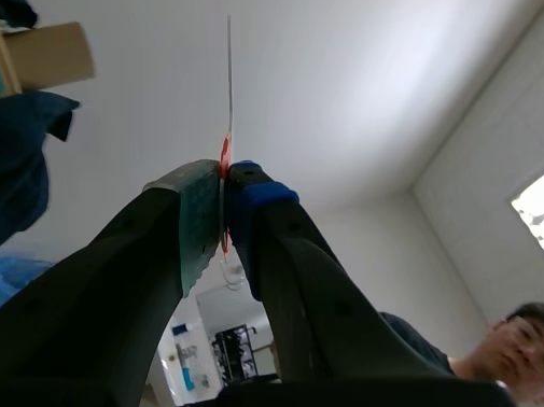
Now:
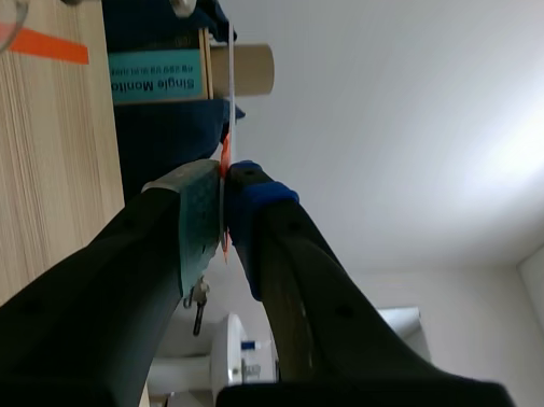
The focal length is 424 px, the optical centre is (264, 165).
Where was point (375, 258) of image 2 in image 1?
hidden
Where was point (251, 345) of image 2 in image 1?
[183, 328]
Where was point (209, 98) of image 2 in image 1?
[16, 94]
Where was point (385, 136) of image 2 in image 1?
[258, 95]
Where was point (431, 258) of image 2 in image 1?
[334, 201]
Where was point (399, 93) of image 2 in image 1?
[260, 49]
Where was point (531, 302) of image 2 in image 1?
[427, 218]
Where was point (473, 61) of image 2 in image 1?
[322, 6]
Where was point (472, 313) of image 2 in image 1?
[380, 242]
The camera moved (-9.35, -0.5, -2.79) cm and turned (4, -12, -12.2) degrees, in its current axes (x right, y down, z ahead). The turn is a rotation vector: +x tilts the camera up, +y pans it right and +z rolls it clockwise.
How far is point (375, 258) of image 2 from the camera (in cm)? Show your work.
Match in image 1: hidden, so can't triangulate
Depth by eye ≈ 232.6 cm
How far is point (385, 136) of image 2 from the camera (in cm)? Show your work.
Match in image 1: (258, 95)
Lens distortion: small
Corrected for the turn = (258, 95) rotated by (-4, 12, 12.2) degrees = (359, 134)
Parallax in x = 359 − 385 = -26 px
Pixels from centre = 359 − 264 = 95 px
Depth = (focal length × move right − pixels from centre × move ahead) / parallax = (424 × (-9.35) − 95 × (-2.79)) / (-26) = (-3964.4 − (-265.05)) / (-26) = -3699.35 / (-26) = 142.3 cm
